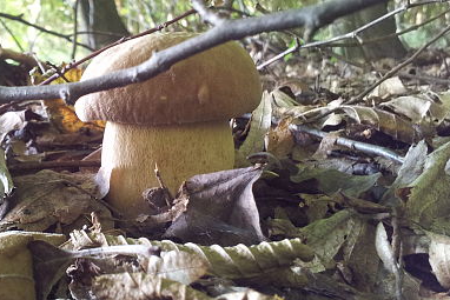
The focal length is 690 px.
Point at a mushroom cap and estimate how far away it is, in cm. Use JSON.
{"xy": [174, 86], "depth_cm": 27.6}
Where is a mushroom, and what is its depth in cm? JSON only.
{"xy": [167, 115], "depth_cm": 28.2}
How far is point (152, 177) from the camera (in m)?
0.303
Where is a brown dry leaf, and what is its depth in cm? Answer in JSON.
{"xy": [214, 254], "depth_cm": 23.7}
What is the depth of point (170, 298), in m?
0.207
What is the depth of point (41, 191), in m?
0.296
